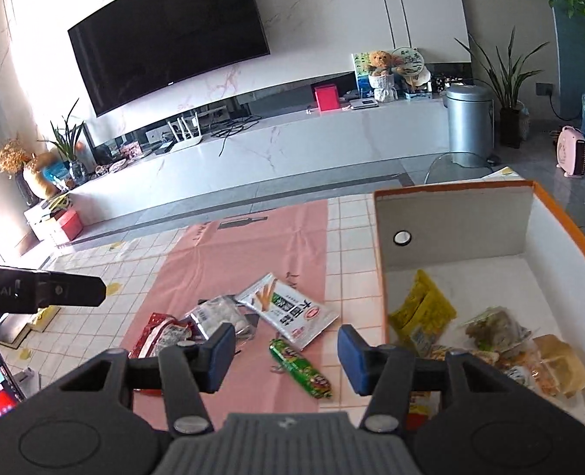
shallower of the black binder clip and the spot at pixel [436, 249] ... not in this picture
